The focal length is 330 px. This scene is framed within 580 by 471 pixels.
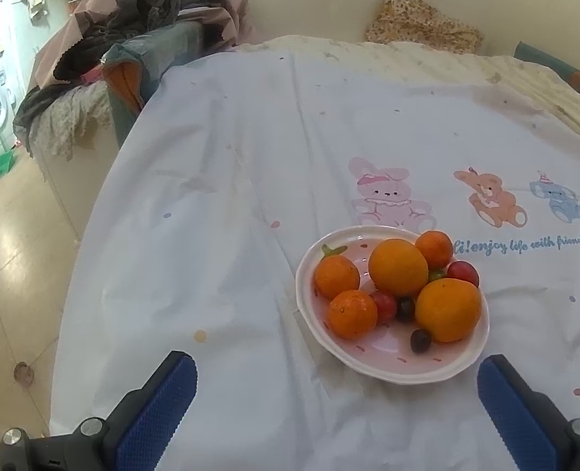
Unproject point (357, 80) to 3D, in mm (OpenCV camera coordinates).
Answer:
(155, -389, 756)

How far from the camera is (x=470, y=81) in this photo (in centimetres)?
86.9

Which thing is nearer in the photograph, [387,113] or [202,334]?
[202,334]

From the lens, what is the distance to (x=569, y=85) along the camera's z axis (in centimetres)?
87.0

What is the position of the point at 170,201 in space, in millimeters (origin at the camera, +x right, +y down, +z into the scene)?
(-150, -43, 399)

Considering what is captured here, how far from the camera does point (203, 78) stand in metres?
0.558

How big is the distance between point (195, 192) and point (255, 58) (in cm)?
49.1

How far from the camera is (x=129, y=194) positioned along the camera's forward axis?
38.6 cm

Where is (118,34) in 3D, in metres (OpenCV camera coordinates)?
(-0.423, -0.477, 0.607)

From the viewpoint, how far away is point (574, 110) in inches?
26.71

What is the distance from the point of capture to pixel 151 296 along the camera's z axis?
0.290 meters

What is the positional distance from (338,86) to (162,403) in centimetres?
74.4

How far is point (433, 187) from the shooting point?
45.5 centimetres

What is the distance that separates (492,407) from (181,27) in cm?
81.1

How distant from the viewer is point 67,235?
1082 millimetres

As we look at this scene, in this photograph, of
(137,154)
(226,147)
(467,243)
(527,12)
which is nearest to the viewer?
(467,243)

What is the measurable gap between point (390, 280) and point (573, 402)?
0.234 meters

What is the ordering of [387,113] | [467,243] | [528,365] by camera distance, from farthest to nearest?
[387,113] → [467,243] → [528,365]

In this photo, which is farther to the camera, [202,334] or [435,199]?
[435,199]

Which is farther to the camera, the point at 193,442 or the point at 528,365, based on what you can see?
the point at 528,365

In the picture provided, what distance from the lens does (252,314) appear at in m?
0.285

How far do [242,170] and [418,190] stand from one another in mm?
250

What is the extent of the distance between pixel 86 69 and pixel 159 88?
14.26 inches
